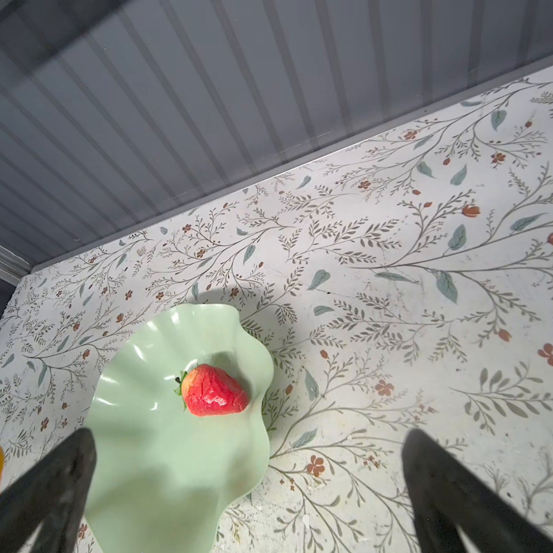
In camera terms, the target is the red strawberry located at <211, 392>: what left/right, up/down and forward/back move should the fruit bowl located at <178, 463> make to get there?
40 millimetres right, 83 millimetres up, 29 millimetres back
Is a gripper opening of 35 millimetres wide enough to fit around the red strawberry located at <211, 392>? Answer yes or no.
no
